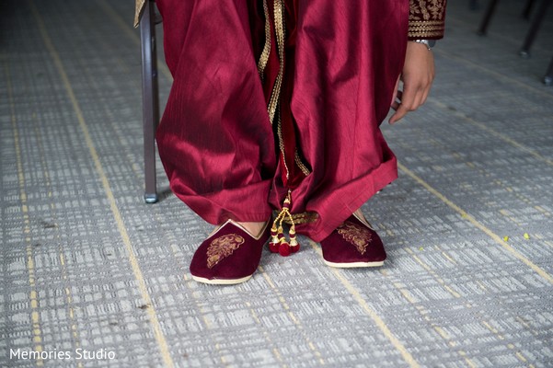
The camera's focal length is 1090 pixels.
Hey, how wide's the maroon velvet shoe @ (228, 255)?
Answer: about 0.10 meters
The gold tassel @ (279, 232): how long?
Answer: about 0.11 meters
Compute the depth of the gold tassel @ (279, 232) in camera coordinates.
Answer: about 1.94 meters
